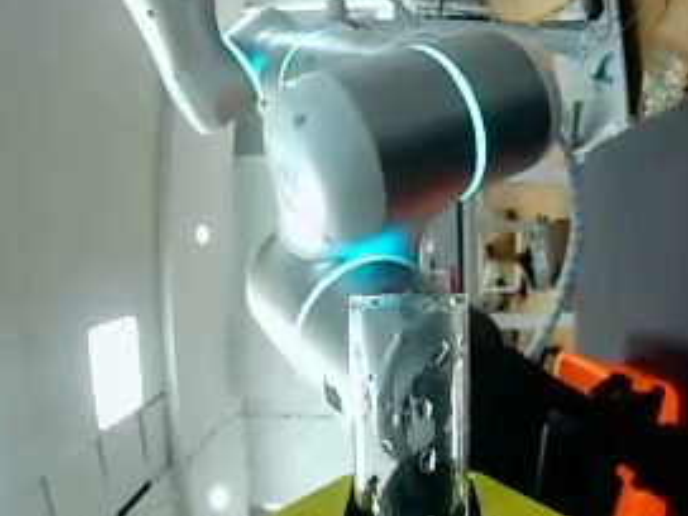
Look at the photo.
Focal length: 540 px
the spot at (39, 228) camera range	2.32m.
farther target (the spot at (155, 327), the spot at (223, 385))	The spot at (223, 385).
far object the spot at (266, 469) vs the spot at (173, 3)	The spot at (266, 469).
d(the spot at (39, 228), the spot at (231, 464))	3.37m.
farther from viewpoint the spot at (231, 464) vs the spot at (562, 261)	The spot at (231, 464).
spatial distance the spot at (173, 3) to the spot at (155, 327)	3.51m.
